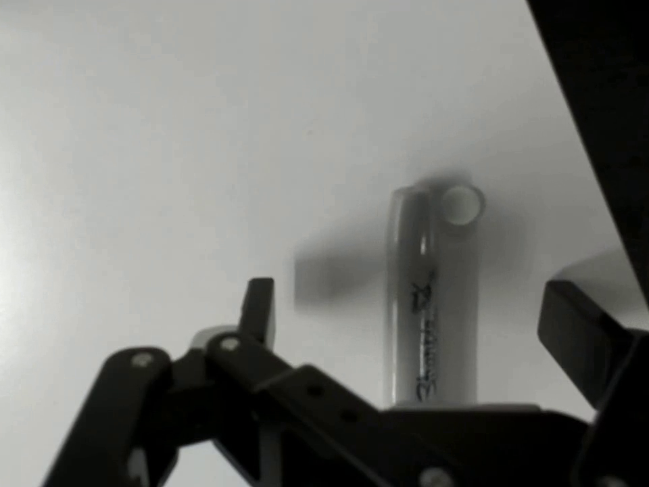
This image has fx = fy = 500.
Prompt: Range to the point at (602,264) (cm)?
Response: Its depth is about 15.4 cm.

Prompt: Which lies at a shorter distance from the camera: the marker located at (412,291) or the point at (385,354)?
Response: The marker located at (412,291), it seems.

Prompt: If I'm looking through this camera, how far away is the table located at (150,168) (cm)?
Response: 15.8 cm, roughly.

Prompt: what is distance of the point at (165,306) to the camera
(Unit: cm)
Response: Close to 17.3 cm.

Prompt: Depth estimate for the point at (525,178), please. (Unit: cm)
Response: I'd estimate 14.8 cm.

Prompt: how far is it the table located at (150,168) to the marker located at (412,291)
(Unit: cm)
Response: Best guess: 9.1 cm.

